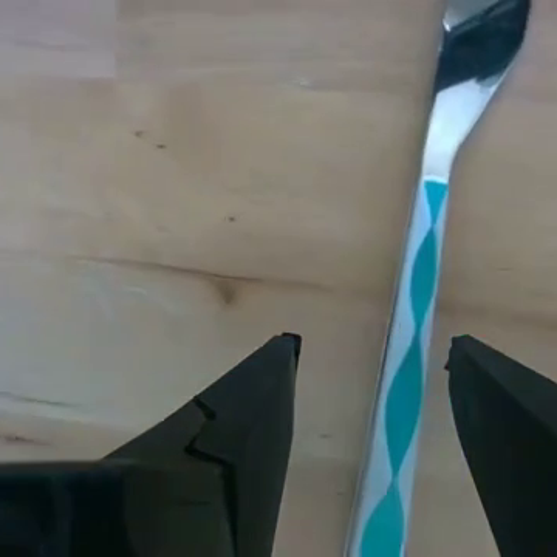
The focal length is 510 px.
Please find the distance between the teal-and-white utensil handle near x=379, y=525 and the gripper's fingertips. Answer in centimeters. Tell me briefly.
approx 4.7 centimeters
